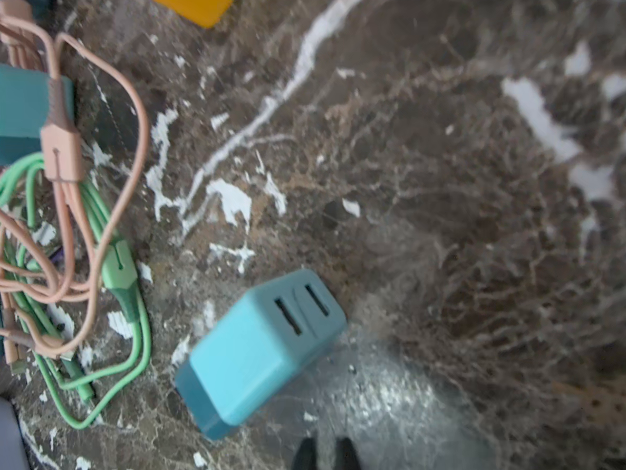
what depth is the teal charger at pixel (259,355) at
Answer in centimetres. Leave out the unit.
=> 10
